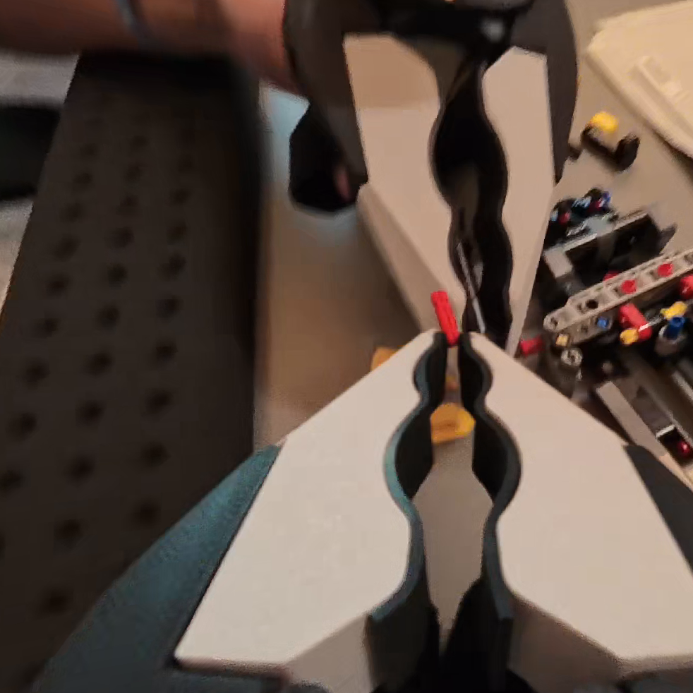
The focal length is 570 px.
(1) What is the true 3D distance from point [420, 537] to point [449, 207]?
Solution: 11.5 cm
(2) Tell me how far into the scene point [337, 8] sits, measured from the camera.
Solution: 17.0 cm
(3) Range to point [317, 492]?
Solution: 8.7 cm
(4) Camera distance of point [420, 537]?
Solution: 7.7 cm
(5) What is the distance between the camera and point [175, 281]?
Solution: 24.9 cm
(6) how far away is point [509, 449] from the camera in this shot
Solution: 9.1 cm
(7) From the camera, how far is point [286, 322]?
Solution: 25.4 cm
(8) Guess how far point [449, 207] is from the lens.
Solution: 16.8 cm
